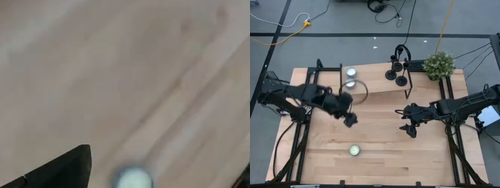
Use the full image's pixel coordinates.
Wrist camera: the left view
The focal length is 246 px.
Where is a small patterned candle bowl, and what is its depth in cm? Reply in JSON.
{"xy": [132, 186], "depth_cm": 35.4}
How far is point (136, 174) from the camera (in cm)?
35.5
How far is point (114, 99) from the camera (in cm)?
37.4
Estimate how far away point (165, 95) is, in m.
0.411
